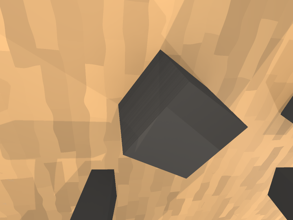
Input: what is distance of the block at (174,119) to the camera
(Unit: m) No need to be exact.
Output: I'd estimate 0.08 metres.
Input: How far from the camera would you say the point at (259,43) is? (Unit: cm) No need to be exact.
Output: Depth: 12 centimetres.
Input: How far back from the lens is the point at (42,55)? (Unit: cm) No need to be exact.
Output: Its depth is about 10 centimetres.
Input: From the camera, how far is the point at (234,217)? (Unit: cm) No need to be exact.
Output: Maybe 28 centimetres.
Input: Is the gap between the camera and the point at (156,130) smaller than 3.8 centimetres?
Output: No.
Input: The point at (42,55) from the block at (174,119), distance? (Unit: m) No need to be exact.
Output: Around 0.08 metres.
